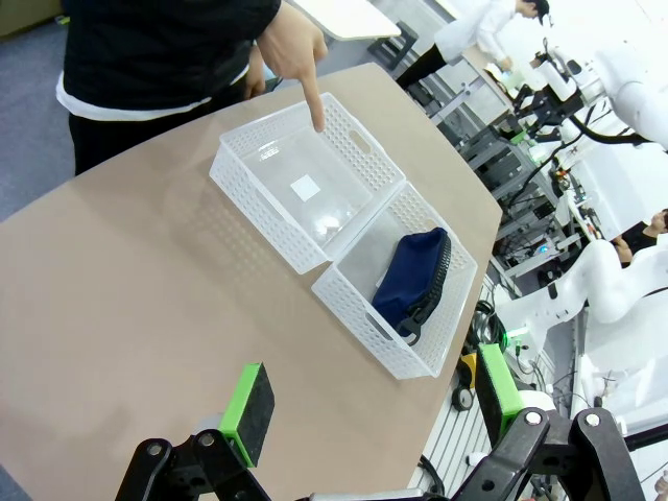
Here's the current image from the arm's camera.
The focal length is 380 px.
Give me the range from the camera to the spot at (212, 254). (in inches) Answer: It's 18 inches away.
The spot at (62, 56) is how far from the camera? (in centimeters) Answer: Around 137 centimeters.
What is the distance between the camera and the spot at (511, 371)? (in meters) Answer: 0.92 meters or so.
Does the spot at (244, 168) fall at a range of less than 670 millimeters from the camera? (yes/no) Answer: Yes.
